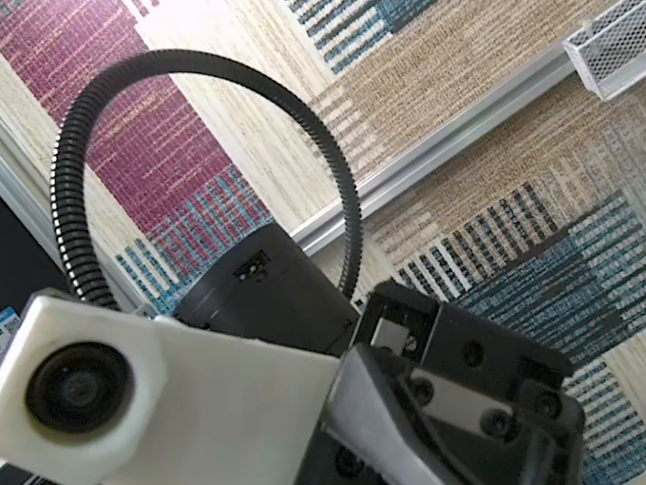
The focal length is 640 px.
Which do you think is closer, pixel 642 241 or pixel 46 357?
pixel 46 357

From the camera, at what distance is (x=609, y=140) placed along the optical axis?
0.602 metres

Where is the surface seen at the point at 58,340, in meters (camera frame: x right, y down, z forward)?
(-0.056, 0.020, 0.156)

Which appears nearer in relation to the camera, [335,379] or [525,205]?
[335,379]

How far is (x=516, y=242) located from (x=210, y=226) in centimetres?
32.9

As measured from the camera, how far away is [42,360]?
6.12 inches

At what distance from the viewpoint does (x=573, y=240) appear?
64.2cm

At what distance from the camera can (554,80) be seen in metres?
0.575

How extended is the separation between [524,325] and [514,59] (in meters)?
0.269

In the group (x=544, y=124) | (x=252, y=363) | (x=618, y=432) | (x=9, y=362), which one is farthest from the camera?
(x=618, y=432)

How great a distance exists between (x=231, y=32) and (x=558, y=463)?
578mm

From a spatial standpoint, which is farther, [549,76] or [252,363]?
[549,76]

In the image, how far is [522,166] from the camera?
2.072 feet

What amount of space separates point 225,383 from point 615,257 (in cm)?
57.0

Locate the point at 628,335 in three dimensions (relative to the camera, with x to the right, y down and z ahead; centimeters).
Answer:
(33.7, 9.5, 65.7)

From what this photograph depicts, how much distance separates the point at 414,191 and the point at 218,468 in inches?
20.41

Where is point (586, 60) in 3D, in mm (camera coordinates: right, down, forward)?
(234, -151, 528)

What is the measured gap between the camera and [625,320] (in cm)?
65.3

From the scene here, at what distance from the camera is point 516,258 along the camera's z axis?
662 mm

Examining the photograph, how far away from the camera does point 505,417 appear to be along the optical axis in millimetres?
169

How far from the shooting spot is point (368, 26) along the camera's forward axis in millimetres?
624

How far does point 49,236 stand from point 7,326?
0.608ft

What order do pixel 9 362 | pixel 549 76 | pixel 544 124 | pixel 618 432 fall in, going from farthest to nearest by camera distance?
pixel 618 432
pixel 544 124
pixel 549 76
pixel 9 362
